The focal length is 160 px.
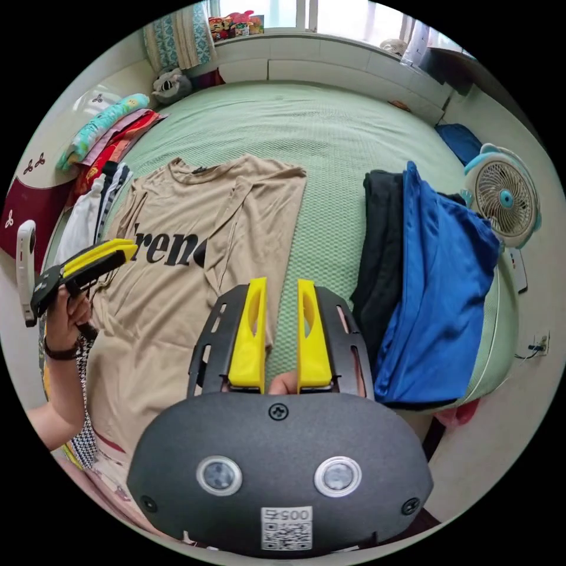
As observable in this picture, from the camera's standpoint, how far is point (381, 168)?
267 mm

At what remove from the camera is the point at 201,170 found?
0.264 m

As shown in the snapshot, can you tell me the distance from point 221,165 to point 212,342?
1.129ft

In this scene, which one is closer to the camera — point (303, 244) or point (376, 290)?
point (376, 290)

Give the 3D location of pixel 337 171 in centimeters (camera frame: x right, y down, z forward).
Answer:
(10.2, -22.1, 26.4)

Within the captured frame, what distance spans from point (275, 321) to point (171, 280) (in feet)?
0.579

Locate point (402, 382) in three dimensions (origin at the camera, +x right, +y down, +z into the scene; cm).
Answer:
(11.8, 9.6, 12.3)

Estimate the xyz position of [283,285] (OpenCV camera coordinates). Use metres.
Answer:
(-0.001, -0.002, 0.216)

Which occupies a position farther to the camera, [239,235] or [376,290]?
[239,235]

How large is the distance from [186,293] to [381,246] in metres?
0.265

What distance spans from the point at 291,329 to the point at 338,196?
0.226 meters

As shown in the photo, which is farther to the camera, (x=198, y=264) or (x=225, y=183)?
(x=225, y=183)

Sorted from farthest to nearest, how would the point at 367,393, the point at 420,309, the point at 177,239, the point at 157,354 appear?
the point at 177,239 → the point at 157,354 → the point at 420,309 → the point at 367,393

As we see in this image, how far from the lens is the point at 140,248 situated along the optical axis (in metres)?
0.238

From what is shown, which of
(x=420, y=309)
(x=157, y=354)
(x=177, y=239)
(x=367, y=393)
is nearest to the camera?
(x=367, y=393)

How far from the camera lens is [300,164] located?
274mm

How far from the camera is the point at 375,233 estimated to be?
171 millimetres

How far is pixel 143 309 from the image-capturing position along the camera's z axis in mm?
212

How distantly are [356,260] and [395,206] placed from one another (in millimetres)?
91

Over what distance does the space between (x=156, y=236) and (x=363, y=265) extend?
1.112 ft

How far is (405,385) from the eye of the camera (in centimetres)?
12.4

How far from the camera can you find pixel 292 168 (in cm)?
25.7

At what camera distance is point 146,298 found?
21.6 cm
